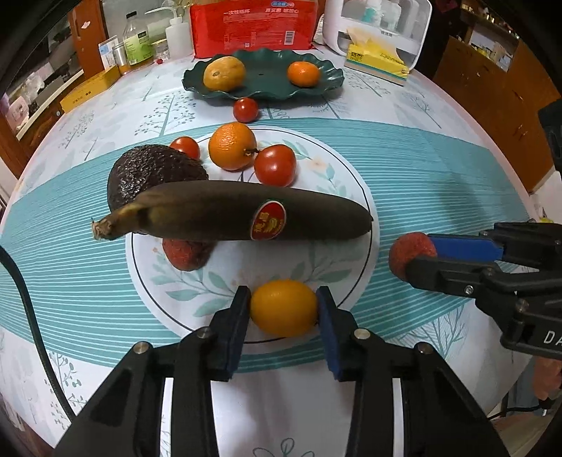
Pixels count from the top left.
whats closer to the camera the spot at pixel x=130, y=261 or the spot at pixel x=379, y=142
spot at pixel x=130, y=261
whats closer to the camera the spot at pixel x=148, y=112 or the spot at pixel x=144, y=182
spot at pixel x=144, y=182
whats closer to the camera the spot at pixel x=464, y=200 or the spot at pixel x=453, y=336
spot at pixel x=453, y=336
